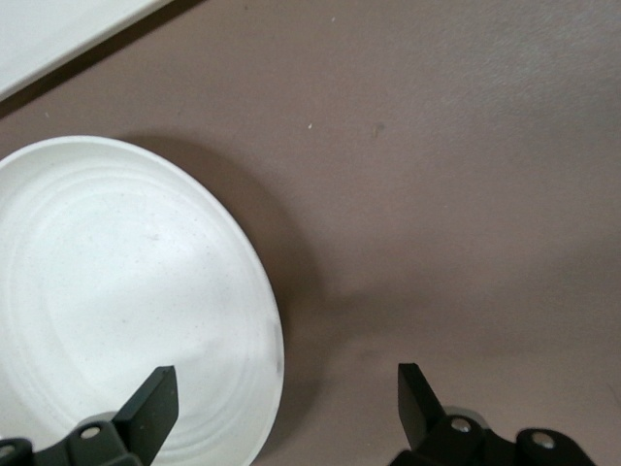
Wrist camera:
point-to-point distance the surface at x=236, y=46–the surface at x=371, y=257 (centimeters) = 12
the surface at x=371, y=257 camera range (centimeters) = 18
dist the surface at x=245, y=366 to the surface at x=16, y=96 (centimeters) = 19
more distant of the surface at x=408, y=264 / the surface at x=55, y=321 = surface at x=55, y=321
